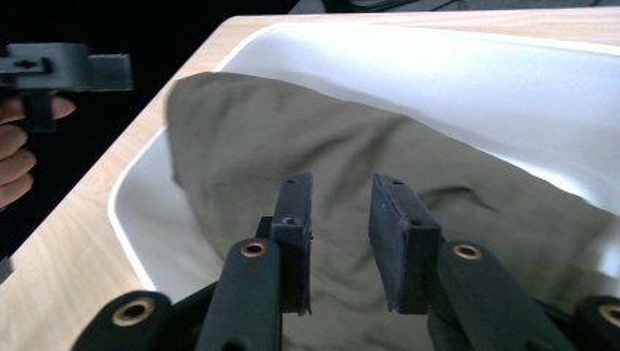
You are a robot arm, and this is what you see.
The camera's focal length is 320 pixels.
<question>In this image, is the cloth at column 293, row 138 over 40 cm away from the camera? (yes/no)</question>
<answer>No.</answer>
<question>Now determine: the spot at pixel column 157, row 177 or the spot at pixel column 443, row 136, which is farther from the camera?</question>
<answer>The spot at pixel column 157, row 177.</answer>
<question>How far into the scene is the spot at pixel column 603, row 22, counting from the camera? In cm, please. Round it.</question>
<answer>23 cm.</answer>
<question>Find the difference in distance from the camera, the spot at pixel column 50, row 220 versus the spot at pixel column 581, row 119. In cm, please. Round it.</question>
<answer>30 cm.</answer>
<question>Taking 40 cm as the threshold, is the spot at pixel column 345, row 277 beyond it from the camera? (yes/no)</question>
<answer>No.</answer>
